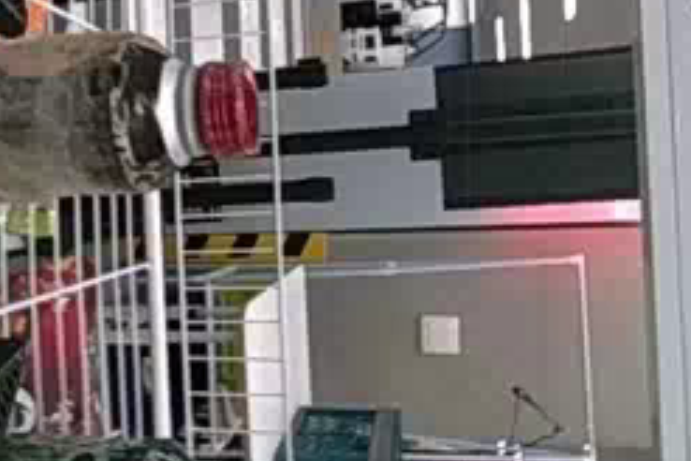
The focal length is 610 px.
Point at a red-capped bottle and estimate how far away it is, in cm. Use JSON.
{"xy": [71, 113], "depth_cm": 22.2}
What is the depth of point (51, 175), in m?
0.235
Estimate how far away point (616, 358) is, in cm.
189.2
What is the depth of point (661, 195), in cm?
38.3
